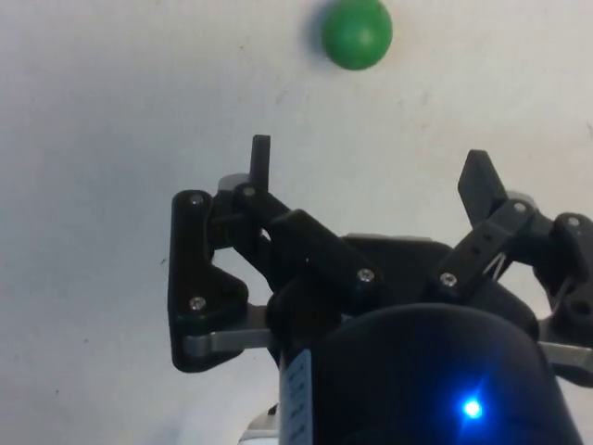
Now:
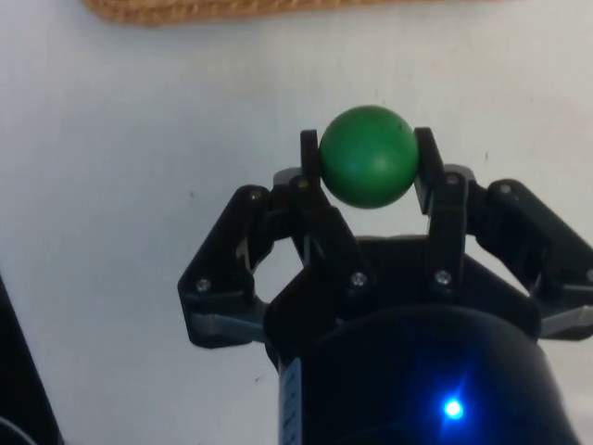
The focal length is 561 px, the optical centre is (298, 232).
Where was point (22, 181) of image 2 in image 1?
out of view
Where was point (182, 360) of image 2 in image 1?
[60, 230]
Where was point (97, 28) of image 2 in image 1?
out of view
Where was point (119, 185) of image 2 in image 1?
out of view
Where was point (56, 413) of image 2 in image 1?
out of view
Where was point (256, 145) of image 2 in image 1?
out of view
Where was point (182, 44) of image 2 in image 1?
out of view
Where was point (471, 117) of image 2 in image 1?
out of view
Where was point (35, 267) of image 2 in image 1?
out of view
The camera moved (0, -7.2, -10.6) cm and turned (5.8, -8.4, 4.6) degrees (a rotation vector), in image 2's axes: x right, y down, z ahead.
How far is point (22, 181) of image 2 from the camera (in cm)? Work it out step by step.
Match in image 1: out of view, so can't triangulate
Depth by eye ≈ 46.5 cm
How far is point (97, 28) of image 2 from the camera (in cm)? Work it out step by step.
Match in image 1: out of view, so can't triangulate
Depth by eye ≈ 39.9 cm
